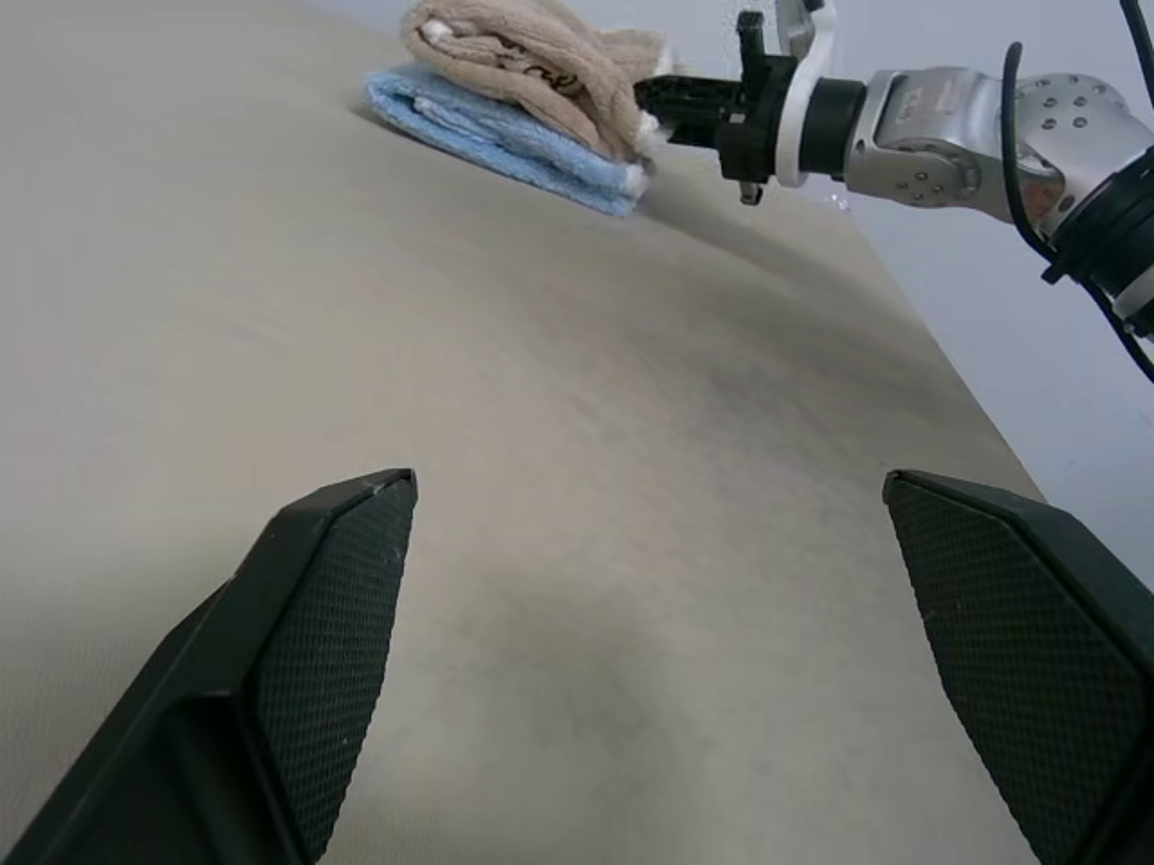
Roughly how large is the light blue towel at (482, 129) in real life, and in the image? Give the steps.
Real size: about 17.7 cm
Edges: (368, 81), (639, 196)
Size in the image = sqrt((639 - 368)^2 + (196 - 81)^2) = 294 px
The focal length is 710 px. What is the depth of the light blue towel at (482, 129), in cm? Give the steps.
Distance from the camera = focal length * real size / size in the image = 710 * 17.7 / 294 = 42.7 cm
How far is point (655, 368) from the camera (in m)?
0.288
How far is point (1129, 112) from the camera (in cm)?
30.4
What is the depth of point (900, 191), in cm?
35.2
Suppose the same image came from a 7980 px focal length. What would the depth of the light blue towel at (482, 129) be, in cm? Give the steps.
Distance from the camera = focal length * real size / size in the image = 7980 * 17.7 / 294 = 480.4 cm
